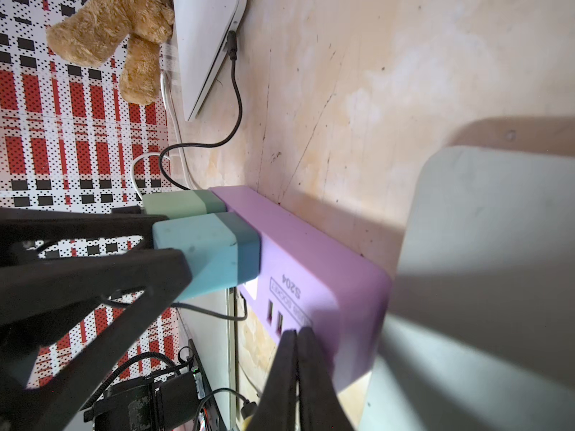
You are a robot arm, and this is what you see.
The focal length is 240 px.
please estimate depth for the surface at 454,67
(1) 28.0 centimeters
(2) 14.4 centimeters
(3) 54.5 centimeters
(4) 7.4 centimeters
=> 4
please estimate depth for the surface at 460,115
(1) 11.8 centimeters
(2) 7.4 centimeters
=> 2
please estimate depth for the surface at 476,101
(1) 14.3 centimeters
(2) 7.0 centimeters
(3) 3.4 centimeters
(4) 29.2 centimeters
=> 2
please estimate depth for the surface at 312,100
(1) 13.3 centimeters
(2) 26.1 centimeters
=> 1
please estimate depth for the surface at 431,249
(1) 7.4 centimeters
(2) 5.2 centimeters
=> 1
